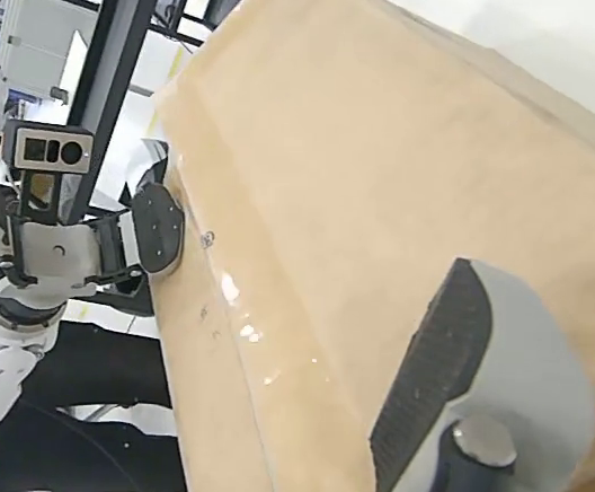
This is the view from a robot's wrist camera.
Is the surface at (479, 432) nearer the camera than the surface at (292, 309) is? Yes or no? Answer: Yes
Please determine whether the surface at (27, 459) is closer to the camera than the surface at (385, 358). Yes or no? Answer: No
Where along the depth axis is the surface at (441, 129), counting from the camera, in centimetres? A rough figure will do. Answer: 19
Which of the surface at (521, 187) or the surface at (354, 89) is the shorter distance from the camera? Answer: surface at (521, 187)
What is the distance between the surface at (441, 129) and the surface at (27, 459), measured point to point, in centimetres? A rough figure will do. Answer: 95
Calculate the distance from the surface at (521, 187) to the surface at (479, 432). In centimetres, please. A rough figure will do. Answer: 11
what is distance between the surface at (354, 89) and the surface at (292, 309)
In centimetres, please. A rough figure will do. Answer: 9
